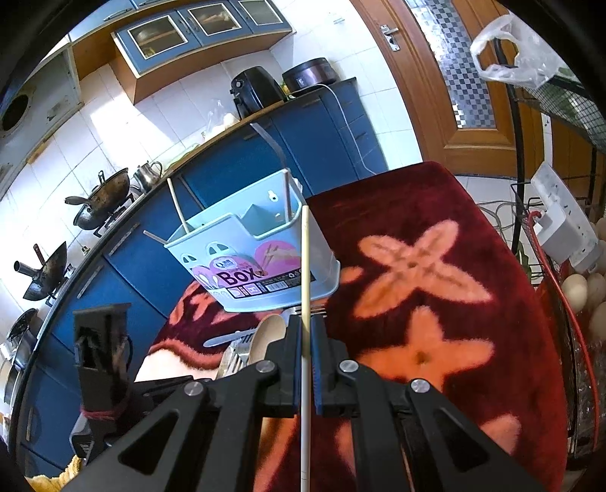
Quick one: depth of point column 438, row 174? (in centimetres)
33.9 centimeters
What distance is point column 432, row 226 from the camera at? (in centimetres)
26.6 centimeters
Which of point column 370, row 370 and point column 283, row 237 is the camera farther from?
Point column 283, row 237
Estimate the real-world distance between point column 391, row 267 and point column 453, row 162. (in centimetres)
138.2 centimeters
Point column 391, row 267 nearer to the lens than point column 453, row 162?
Yes
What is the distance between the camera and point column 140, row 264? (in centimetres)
63.9 centimeters
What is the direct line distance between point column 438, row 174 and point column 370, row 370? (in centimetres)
39.2 centimeters
